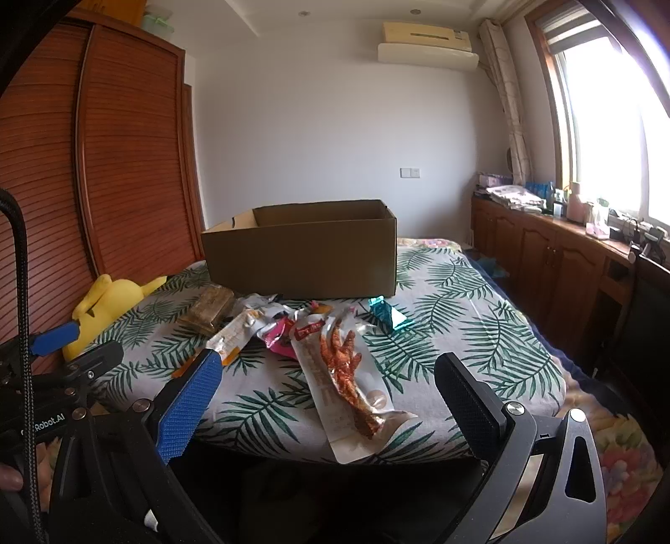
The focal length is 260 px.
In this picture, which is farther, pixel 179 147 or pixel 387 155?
pixel 387 155

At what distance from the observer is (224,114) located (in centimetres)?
190.6

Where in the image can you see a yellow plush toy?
(106, 301)

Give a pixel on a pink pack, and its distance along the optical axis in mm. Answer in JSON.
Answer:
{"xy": [278, 337], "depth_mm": 292}

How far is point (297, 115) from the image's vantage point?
6.201 feet

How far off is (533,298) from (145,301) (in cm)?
181.7

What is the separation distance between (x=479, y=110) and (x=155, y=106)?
245.9cm

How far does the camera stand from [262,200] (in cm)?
222.8

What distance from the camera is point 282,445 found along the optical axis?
0.589 feet

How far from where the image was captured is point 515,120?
4.339 ft

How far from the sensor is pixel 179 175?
3.833 ft

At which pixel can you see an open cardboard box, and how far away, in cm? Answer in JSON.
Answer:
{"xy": [302, 255], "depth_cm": 37.1}

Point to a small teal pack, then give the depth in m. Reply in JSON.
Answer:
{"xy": [389, 315], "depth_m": 0.321}

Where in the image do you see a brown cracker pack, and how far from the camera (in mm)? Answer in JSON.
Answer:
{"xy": [209, 310], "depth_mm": 335}

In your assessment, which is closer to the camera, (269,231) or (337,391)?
(337,391)

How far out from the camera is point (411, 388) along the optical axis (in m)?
0.219

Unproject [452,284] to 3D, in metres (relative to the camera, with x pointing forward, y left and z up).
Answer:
(0.409, -0.215, -0.012)

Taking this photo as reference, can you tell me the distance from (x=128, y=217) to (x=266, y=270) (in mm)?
901

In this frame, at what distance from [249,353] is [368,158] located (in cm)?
207.6

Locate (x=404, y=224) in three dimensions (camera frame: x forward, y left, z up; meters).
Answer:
(2.196, -0.681, 0.477)

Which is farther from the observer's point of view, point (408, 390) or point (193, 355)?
point (193, 355)

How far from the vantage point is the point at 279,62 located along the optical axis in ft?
5.489
